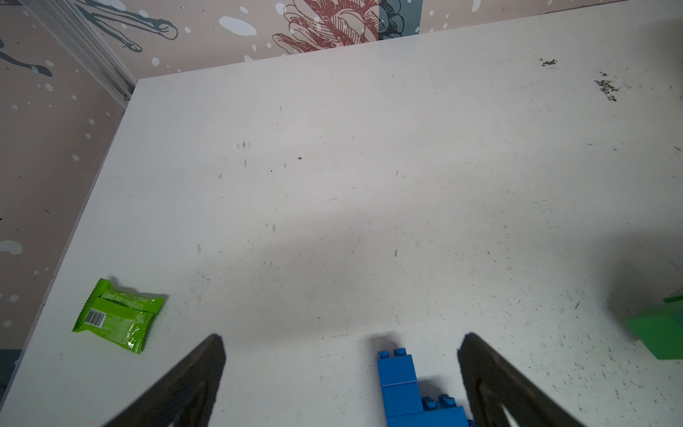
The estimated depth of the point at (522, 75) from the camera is 41.1 cm.
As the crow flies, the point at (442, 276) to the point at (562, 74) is 40.8 cm.
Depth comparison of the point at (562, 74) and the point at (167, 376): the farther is the point at (562, 74).
